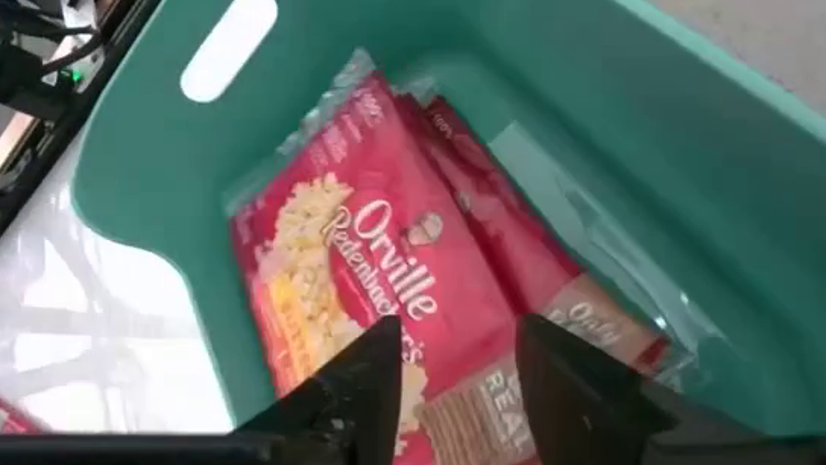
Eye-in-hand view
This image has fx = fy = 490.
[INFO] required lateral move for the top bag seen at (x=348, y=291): left
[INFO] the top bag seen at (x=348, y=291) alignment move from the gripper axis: left by 1.3 in / down by 1.0 in
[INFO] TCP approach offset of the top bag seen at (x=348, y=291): 2.9 in
